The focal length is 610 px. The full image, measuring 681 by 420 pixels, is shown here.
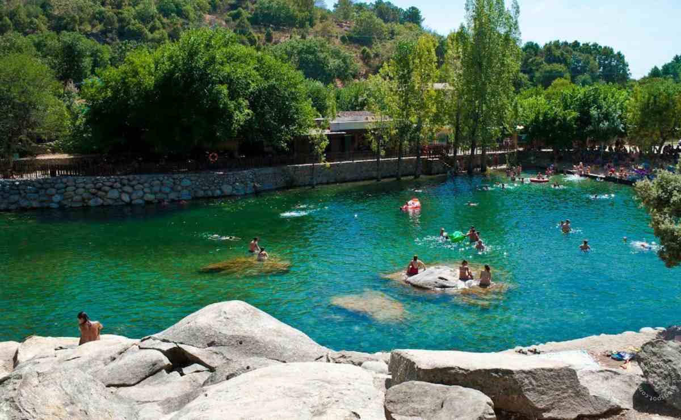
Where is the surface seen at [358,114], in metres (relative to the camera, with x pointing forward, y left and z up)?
(69.69, -2.06, 10.94)

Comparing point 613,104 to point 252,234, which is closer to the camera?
point 252,234

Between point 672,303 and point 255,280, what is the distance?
61.7 feet

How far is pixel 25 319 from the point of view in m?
25.2

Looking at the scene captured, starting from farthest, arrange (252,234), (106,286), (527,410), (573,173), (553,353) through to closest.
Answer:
(573,173) → (252,234) → (106,286) → (553,353) → (527,410)

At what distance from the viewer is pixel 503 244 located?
119 feet

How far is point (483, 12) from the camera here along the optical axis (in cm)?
6297

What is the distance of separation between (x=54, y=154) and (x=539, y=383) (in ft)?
193

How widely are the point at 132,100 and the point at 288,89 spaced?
555 inches

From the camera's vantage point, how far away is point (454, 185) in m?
59.1

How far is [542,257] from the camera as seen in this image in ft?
110

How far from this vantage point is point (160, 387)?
45.6 ft

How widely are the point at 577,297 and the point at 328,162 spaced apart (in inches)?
1445

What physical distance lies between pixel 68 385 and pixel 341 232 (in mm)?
30875

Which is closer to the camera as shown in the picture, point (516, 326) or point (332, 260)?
point (516, 326)

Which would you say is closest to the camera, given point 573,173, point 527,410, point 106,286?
point 527,410

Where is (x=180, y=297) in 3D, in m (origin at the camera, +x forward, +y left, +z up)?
(27.59, 7.28, -3.99)

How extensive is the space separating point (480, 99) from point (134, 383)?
183ft

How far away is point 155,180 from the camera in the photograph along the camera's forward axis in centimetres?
5109

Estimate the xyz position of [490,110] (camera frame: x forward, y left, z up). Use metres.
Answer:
(64.00, -15.80, 10.46)

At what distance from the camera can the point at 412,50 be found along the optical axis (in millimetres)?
62406

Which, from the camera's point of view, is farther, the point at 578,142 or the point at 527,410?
the point at 578,142

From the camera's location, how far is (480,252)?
34.6m
